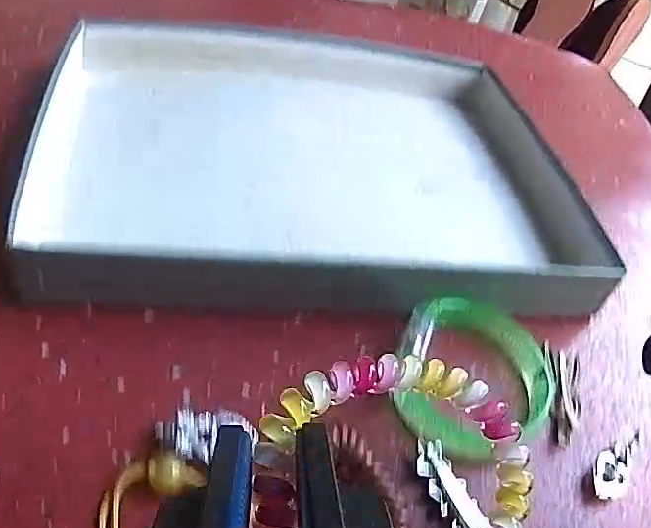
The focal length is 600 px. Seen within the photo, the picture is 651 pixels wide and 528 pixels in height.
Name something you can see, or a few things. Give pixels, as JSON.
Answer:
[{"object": "gold ring", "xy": [137, 495]}, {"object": "beaded bracelet", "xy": [409, 374]}]

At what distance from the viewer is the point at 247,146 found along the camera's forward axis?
1.087ft

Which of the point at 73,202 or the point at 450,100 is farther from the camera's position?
the point at 450,100

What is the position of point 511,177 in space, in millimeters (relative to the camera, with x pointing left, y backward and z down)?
(-121, -376, -56)

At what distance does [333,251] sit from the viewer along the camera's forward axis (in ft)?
0.945

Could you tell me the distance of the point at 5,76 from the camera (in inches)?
13.50

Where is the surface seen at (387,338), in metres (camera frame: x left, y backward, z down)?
(-0.027, -0.263, 0.033)

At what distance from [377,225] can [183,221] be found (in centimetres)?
9.8

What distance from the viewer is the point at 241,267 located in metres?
0.233

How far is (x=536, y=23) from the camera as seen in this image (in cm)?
95.9

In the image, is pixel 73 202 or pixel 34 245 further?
pixel 73 202

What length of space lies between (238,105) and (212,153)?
0.183 ft

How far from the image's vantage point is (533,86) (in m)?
0.506

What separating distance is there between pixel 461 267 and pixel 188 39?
235mm

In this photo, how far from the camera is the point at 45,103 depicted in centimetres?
27.0

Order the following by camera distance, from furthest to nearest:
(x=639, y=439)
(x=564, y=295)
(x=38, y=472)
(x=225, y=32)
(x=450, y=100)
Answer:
(x=450, y=100)
(x=225, y=32)
(x=564, y=295)
(x=639, y=439)
(x=38, y=472)

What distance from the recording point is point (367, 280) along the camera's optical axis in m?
0.252

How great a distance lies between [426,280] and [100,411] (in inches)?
5.64
